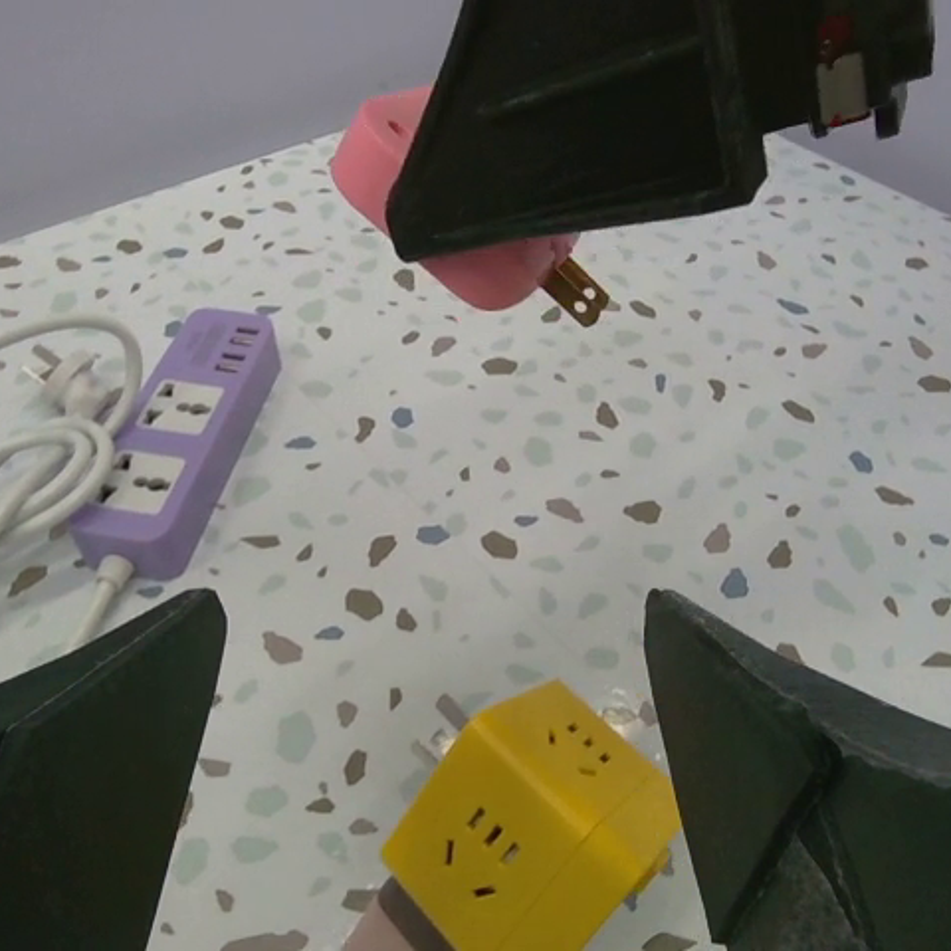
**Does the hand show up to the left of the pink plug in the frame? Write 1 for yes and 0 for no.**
1

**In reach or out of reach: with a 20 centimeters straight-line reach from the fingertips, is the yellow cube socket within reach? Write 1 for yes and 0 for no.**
1

